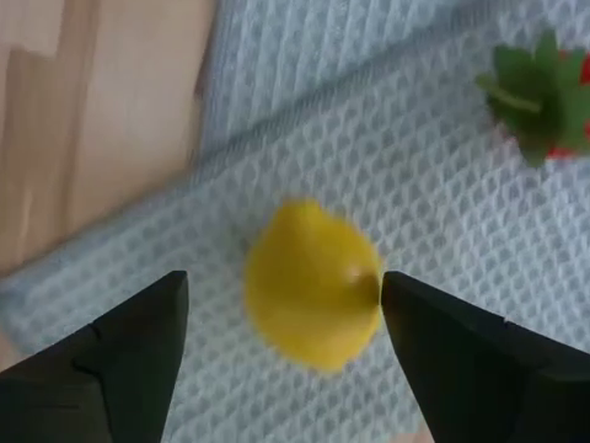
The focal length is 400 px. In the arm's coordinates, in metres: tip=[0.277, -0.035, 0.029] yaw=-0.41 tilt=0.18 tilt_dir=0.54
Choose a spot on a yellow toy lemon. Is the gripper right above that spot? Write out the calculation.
Yellow toy lemon: pixel (312, 286)
Going straight down, the gripper lands at: (287, 272)
Offset right in the image ≈ 0.007 m
Offset up in the image ≈ -0.003 m
Image right, in the arm's axes = (cos(yaw), sin(yaw)) = (cos(-0.41), sin(-0.41)) = (0.917, -0.399)
Image up, in the arm's axes = (-sin(yaw), cos(yaw)) = (0.399, 0.917)
Move = offset right · image right + offset up · image up = 0.007 · (0.917, -0.399) + (-0.003) · (0.399, 0.917) = (0.005, -0.006) m
Goal = tip + move = (0.277, -0.035) + (0.005, -0.006) = (0.282, -0.041) m
Distance to move = √(0.005² + (-0.006)²) = 0.008 m
Lined up (within 0.02 m)? 0.008 < 0.02, so yes
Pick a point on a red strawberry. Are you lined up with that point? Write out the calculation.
Red strawberry: pixel (552, 89)
Going straight down, the gripper lands at: (287, 272)
Offset right in the image ≈ 0.088 m
Offset up in the image ≈ 0.056 m
Image right, in the arm's axes = (cos(yaw), sin(yaw)) = (cos(-0.41), sin(-0.41)) = (0.917, -0.399)
Image up, in the arm's axes = (-sin(yaw), cos(yaw)) = (0.399, 0.917)
Move = offset right · image right + offset up · image up = 0.088 · (0.917, -0.399) + 0.056 · (0.399, 0.917) = (0.103, 0.016) m
Goal = tip + move = (0.277, -0.035) + (0.103, 0.016) = (0.380, -0.019) m
Distance to move = √(0.103² + 0.016²) = 0.104 m
Lined up (within 0.02 m)? 0.104 ≥ 0.02, so no
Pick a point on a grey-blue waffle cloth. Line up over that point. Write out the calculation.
Grey-blue waffle cloth: pixel (457, 209)
Going straight down, the gripper lands at: (287, 272)
Offset right in the image ≈ 0.076 m
Offset up in the image ≈ 0.011 m
Image right, in the arm's axes = (cos(yaw), sin(yaw)) = (cos(-0.41), sin(-0.41)) = (0.917, -0.399)
Image up, in the arm's axes = (-sin(yaw), cos(yaw)) = (0.399, 0.917)
Move = offset right · image right + offset up · image up = 0.076 · (0.917, -0.399) + 0.011 · (0.399, 0.917) = (0.074, -0.020) m
Goal = tip + move = (0.277, -0.035) + (0.074, -0.020) = (0.351, -0.055) m
Distance to move = √(0.074² + (-0.020)²) = 0.077 m
Already lined up (within 0.02 m)? 0.077 ≥ 0.02, so no
